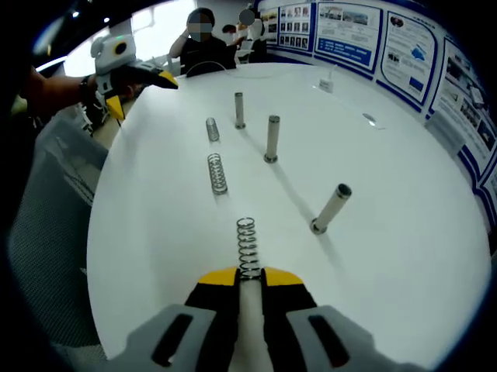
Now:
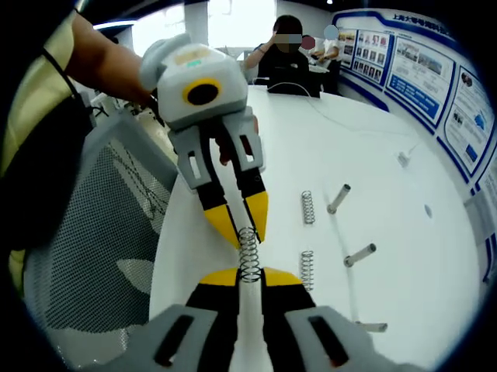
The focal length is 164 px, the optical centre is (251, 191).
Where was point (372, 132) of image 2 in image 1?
[291, 77]
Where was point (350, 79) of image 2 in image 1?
[278, 54]
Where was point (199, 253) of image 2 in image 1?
[122, 198]
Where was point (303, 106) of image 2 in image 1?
[220, 77]
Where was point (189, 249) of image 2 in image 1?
[115, 199]
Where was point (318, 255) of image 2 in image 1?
[233, 161]
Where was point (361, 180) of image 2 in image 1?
[276, 104]
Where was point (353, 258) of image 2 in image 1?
[272, 147]
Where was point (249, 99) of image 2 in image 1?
hidden
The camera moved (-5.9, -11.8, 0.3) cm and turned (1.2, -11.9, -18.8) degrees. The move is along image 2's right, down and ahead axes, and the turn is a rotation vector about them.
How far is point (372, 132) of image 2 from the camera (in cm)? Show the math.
Match in image 1: (291, 77)
Lens distortion: too large to triangulate
Depth ≈ 43.5 cm
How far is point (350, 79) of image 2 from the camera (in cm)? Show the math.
Match in image 1: (278, 54)
Lens distortion: too large to triangulate
Depth ≈ 243.2 cm
